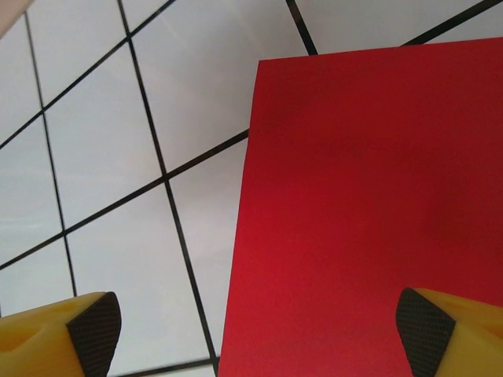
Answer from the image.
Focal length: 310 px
How far does the red sheet seen at (372, 198) lie from the point of view of this shot? A rough figure will do.
Answer: 125 millimeters
what correction lines the end effector up with the red sheet seen at (372, 198)? horizontal and vertical
A rough figure will do.
Answer: right by 47 millimeters, then up by 14 millimeters
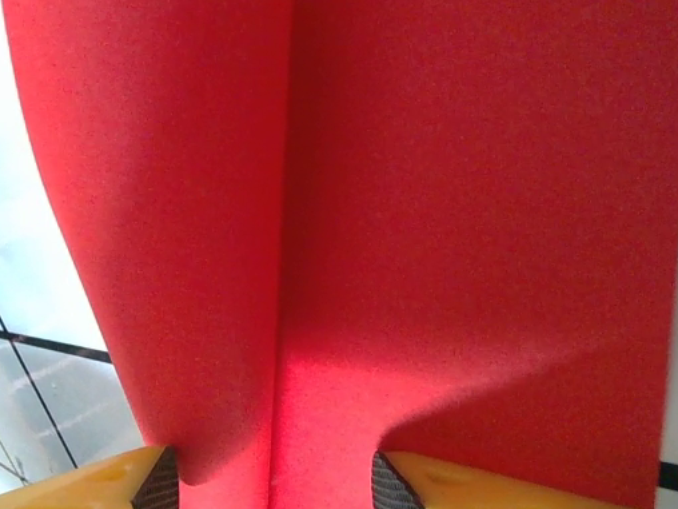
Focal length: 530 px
How far does the red sheet seen at (491, 103) lie from the point of view of this shot? A rough figure will do.
Answer: 53 millimeters
what correction lines the end effector up with the red sheet seen at (491, 103)? horizontal and vertical
A rough figure will do.
Answer: right by 21 millimeters, then up by 64 millimeters
